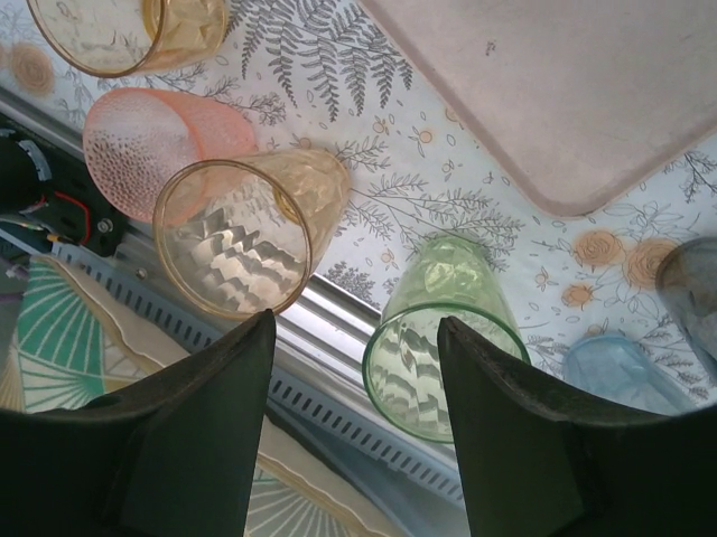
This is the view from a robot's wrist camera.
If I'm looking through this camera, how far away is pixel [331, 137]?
12.7 inches.
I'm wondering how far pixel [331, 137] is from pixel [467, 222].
4.7 inches.
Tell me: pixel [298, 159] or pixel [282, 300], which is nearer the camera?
Pixel [282, 300].
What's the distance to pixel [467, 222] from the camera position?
12.8 inches.
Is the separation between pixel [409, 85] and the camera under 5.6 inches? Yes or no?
No.
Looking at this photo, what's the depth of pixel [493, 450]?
3.4 inches.
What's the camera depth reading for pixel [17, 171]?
13.7 inches.
